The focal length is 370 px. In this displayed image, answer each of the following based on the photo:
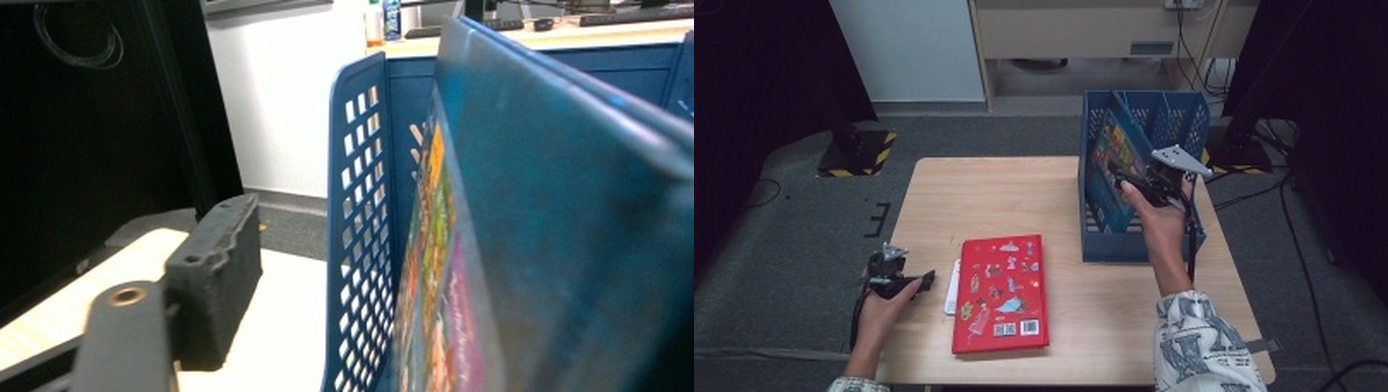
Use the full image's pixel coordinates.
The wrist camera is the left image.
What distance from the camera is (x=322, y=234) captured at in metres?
1.597

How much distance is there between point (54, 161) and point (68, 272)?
1.465 ft

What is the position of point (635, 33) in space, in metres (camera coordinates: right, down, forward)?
(0.815, -0.461, 1.061)

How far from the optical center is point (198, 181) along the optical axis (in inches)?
60.94

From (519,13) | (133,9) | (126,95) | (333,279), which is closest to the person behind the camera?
(333,279)

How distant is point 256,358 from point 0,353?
1.004 feet

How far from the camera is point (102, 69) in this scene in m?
1.338

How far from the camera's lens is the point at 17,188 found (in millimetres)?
1195

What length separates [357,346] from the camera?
270mm

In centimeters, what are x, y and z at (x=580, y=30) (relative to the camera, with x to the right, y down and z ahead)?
(73.8, -52.7, 118.3)

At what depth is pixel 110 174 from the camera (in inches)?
57.85

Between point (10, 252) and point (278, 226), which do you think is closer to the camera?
point (10, 252)

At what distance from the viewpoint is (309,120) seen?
5.218ft

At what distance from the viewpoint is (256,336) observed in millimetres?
399

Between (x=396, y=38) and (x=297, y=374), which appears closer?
(x=297, y=374)

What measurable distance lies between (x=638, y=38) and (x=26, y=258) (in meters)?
2.062

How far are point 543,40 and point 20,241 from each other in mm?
1831

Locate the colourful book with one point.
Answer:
(526, 228)
